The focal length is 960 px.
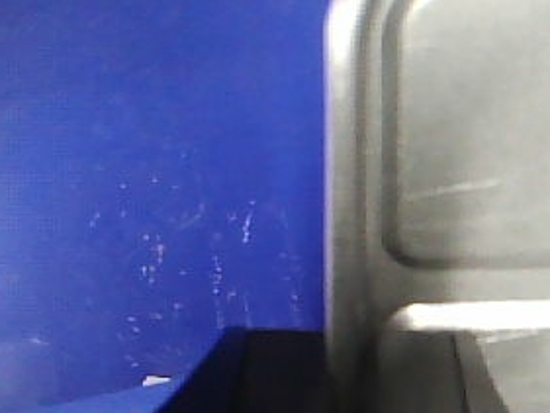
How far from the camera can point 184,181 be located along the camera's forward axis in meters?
0.338

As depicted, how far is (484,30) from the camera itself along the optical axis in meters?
0.115

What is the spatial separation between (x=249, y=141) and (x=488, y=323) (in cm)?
22.1

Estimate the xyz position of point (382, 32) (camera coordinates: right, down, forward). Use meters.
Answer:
(0.013, -0.020, 0.112)

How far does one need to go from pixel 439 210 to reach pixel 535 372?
0.026 metres

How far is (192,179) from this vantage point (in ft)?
1.107

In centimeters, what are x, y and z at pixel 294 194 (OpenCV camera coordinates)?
(0.7, -0.4, 32.9)

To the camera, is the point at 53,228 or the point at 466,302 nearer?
the point at 466,302

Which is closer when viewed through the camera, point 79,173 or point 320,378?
point 320,378

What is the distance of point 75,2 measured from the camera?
358 millimetres

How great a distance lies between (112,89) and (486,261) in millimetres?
248

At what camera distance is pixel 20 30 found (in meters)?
0.359

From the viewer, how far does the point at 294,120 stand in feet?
1.102

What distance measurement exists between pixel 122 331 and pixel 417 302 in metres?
0.221

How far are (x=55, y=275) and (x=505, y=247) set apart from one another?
0.786 ft

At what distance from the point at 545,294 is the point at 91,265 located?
0.234 m

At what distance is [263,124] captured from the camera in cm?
33.7

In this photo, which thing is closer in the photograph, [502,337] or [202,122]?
[502,337]

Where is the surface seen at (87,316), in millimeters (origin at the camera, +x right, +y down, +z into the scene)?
(-63, 37, 332)

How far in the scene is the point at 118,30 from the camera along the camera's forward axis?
35.4 cm

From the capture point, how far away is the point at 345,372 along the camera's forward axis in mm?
112
